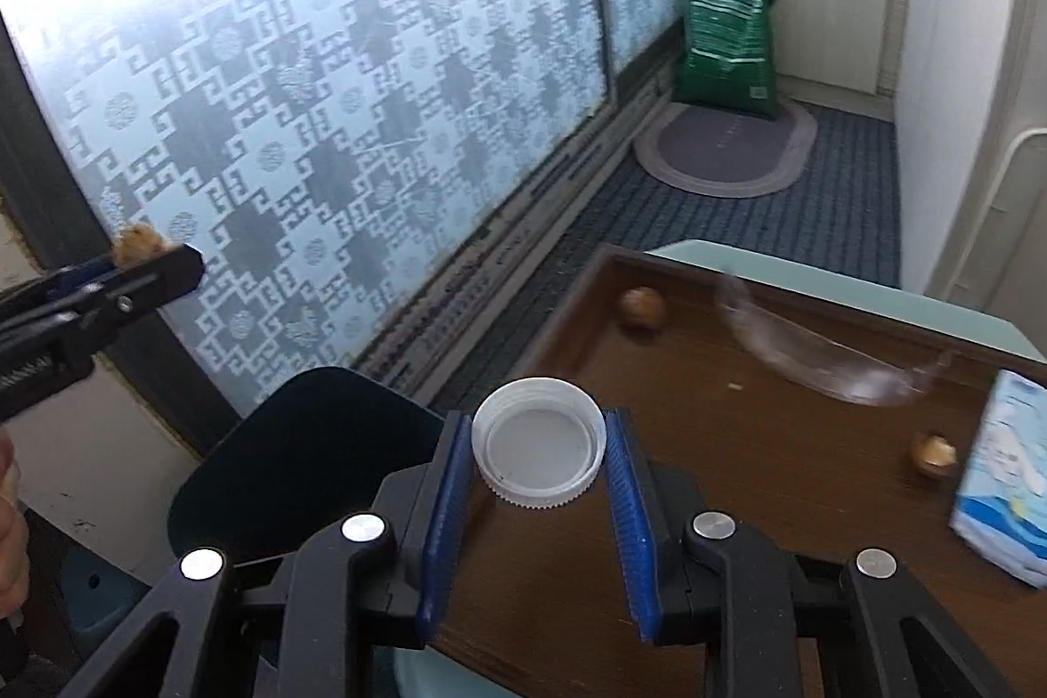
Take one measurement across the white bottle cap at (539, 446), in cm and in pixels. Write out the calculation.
True span ≈ 3.1 cm
Endpoints: (539, 377), (539, 509)
Apparent span = 509 - 377 = 132 px
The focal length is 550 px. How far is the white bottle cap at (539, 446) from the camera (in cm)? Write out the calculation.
Distance from the camera = focal length × true span / apparent span = 550 × 3.1 / 132 = 12.9 cm
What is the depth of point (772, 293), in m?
0.21
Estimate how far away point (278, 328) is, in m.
0.52
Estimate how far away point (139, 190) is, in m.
0.34
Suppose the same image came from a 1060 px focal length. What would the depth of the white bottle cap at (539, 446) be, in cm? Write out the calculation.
Distance from the camera = focal length × true span / apparent span = 1060 × 3.1 / 132 = 24.9 cm
